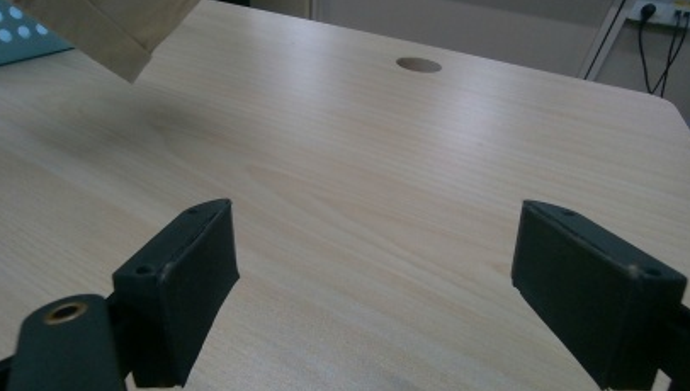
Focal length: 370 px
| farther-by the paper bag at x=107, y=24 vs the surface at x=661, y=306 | 5.8 inches. |
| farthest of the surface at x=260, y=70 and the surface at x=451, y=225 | The surface at x=260, y=70. |
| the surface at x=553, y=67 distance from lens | 55.5 inches. |
